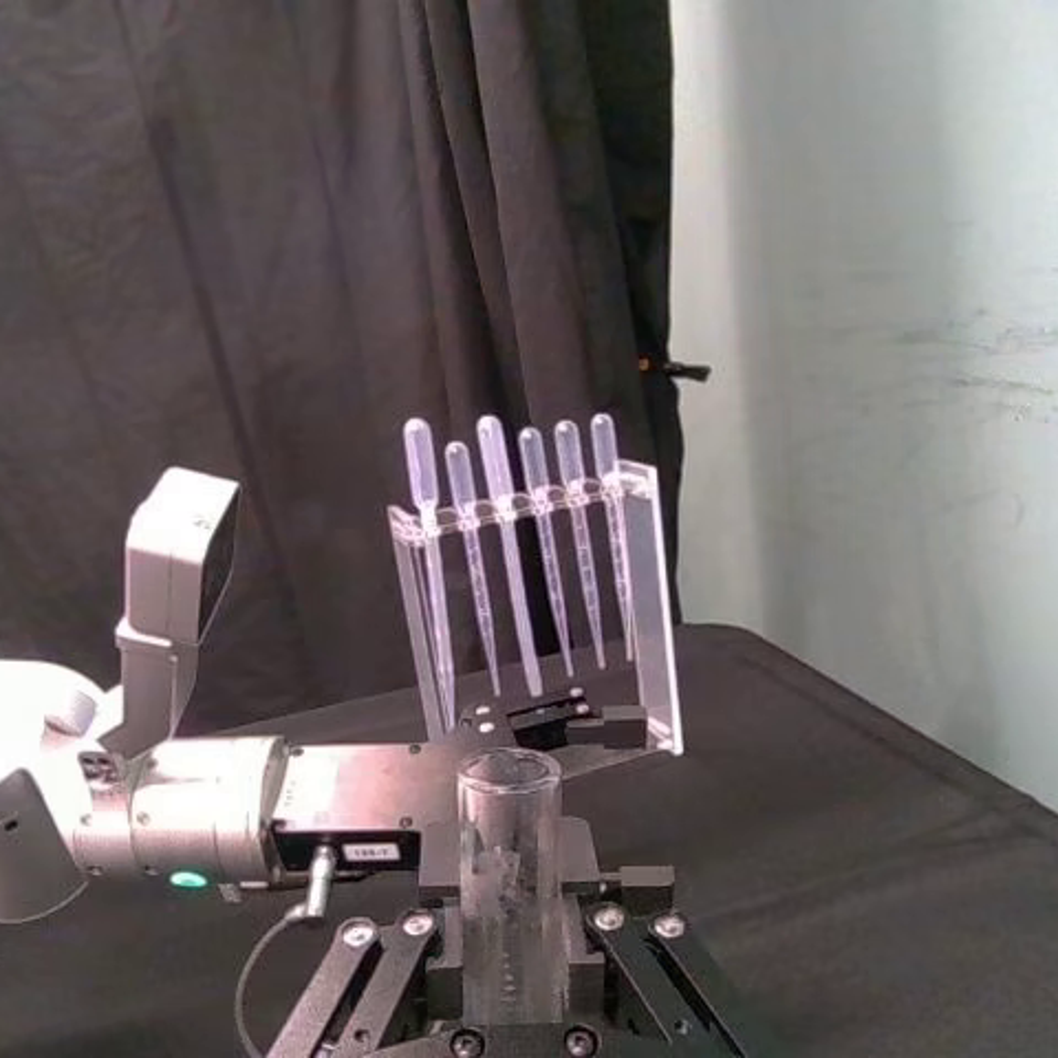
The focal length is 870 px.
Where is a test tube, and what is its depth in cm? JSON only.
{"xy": [530, 799], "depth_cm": 14.7}
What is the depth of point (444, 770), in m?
0.339
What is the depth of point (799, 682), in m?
0.631
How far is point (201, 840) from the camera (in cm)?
32.5
